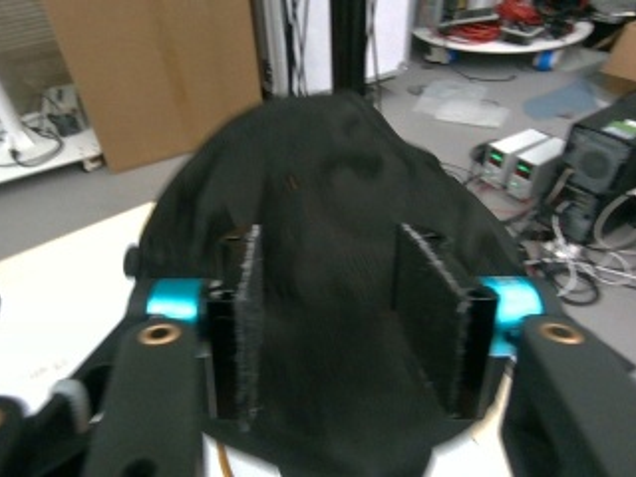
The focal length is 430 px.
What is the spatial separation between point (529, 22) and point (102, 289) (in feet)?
8.039

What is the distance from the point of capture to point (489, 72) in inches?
88.77

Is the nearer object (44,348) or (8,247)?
(44,348)

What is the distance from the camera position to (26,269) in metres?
0.487

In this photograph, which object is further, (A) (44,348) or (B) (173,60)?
(B) (173,60)

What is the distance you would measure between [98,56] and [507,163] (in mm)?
1471

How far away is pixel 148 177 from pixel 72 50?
0.522 m

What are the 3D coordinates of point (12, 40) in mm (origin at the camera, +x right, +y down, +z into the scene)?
(-1373, -893, 1827)

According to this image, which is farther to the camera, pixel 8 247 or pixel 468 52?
pixel 468 52

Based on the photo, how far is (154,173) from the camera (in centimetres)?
174.2

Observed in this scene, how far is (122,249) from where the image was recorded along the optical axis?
1.653 ft

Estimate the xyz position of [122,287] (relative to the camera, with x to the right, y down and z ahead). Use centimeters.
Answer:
(-21.4, 5.3, 45.5)

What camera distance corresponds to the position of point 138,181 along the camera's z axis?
5.596 feet

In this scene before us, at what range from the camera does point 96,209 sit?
5.157ft

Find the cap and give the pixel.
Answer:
[332,259]

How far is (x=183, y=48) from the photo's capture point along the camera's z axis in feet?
5.288

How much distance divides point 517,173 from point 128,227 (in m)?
1.281

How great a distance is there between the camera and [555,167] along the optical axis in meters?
1.266
